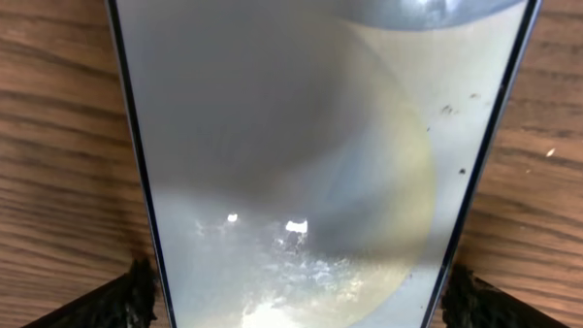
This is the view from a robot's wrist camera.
Question: distance from camera to the phone? Use centimeters. No need to be exact.
Answer: 7 cm

Question: In the picture from the camera on the wrist, what's the up/down difference between the phone and the gripper's direction line? Use centimeters. No need to be exact.
Answer: up by 5 cm

